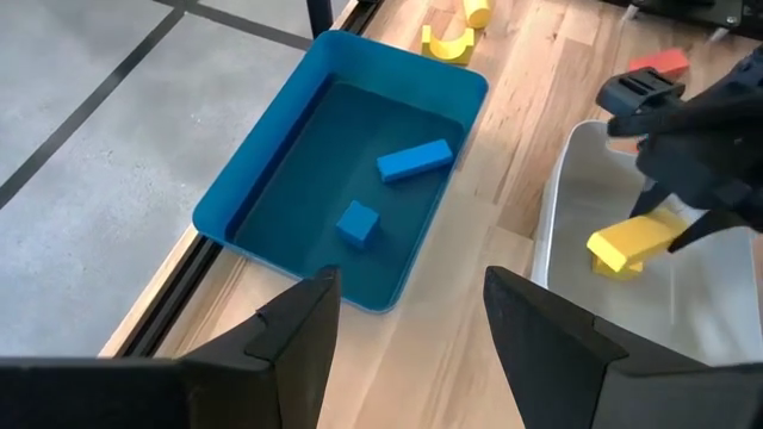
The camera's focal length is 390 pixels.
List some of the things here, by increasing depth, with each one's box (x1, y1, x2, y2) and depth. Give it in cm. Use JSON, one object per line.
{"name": "white plastic bin", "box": [532, 122, 763, 366], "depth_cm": 31.8}
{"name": "blue rectangular block", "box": [336, 200, 379, 249], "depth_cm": 34.9}
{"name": "blue rectangular block", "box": [377, 139, 453, 184], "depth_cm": 39.7}
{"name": "blue plastic tray", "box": [193, 31, 488, 312], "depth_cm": 44.6}
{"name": "red block", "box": [628, 49, 689, 80], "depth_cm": 44.8}
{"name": "yellow arch block", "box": [422, 25, 474, 66], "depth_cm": 45.6}

